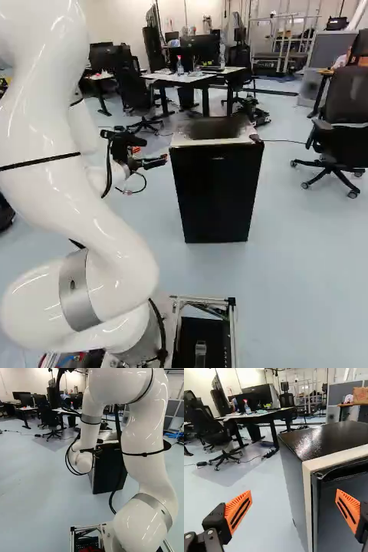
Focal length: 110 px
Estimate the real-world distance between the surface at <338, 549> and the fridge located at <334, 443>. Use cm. 47.9cm
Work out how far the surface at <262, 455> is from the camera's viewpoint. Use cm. 237.2cm
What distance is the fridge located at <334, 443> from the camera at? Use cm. 34.6cm
